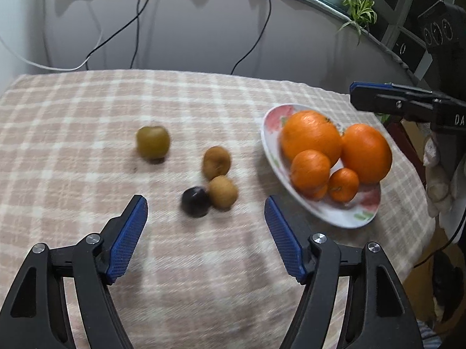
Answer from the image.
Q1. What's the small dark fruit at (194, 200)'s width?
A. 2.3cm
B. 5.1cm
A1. A

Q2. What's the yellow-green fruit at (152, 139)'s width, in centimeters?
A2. 3.1cm

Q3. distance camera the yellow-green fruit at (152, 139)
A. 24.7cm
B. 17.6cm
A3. B

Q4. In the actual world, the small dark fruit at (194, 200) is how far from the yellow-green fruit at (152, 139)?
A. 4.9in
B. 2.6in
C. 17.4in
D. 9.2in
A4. B

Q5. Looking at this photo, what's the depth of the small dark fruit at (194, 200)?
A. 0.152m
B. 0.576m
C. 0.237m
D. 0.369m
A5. A

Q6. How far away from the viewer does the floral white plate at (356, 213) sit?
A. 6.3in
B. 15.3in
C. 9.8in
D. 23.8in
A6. A

